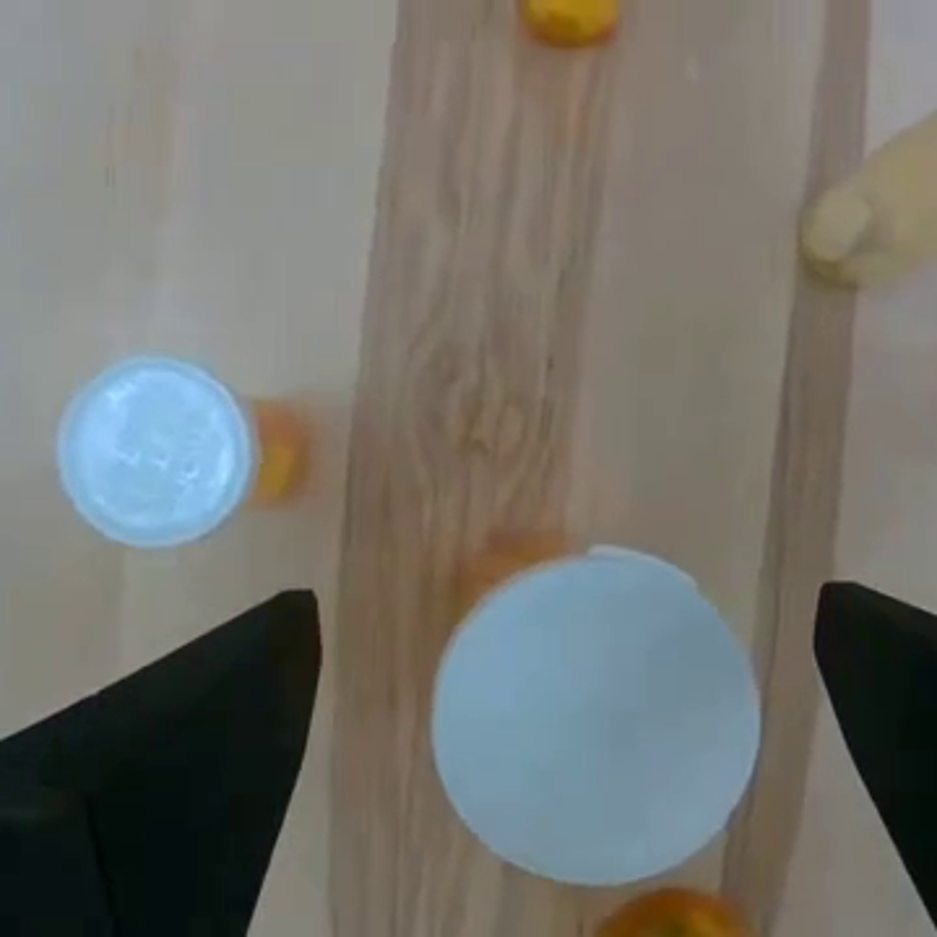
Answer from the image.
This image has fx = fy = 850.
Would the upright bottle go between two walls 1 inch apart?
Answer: no
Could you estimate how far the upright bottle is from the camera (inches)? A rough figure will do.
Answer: 5
